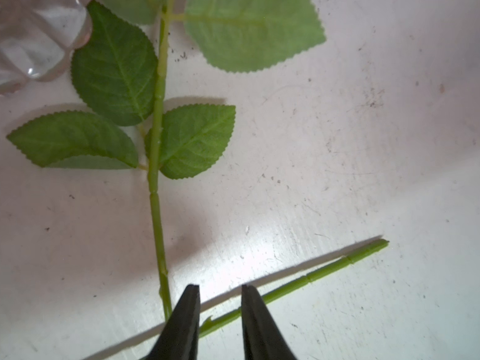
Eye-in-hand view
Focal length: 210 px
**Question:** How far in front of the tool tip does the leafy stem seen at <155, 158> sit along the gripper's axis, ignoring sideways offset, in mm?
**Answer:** 40

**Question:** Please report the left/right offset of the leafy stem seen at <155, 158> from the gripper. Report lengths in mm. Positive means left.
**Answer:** 33

